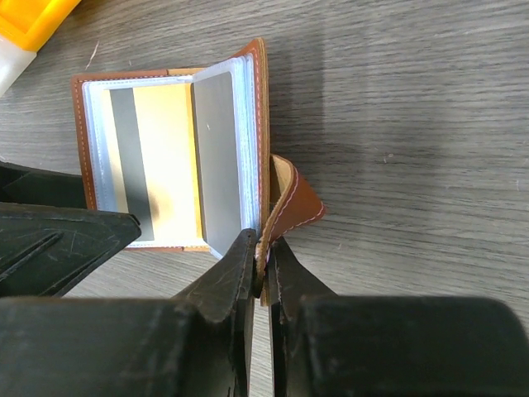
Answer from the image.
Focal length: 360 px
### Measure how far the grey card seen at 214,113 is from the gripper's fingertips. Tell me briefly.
The grey card seen at 214,113 sits 6.4 cm from the gripper's fingertips.

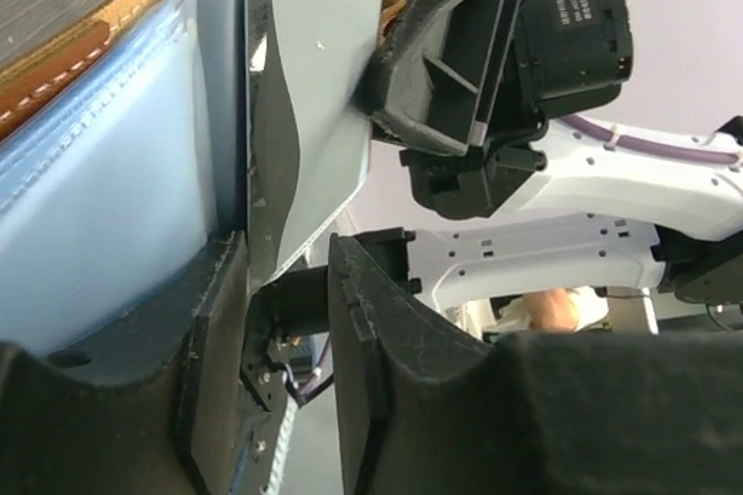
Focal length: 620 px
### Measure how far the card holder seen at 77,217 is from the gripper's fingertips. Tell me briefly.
The card holder seen at 77,217 sits 6.4 cm from the gripper's fingertips.

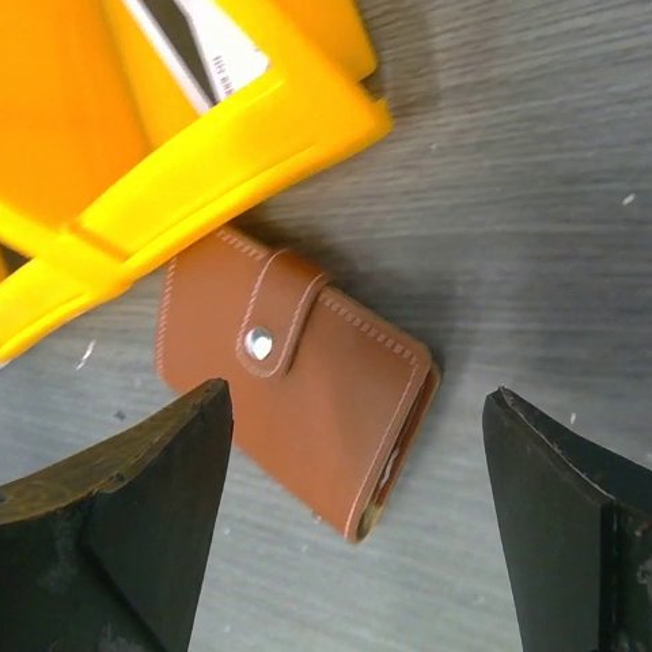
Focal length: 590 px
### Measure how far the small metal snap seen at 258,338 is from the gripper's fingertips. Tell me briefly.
The small metal snap seen at 258,338 sits 5.0 cm from the gripper's fingertips.

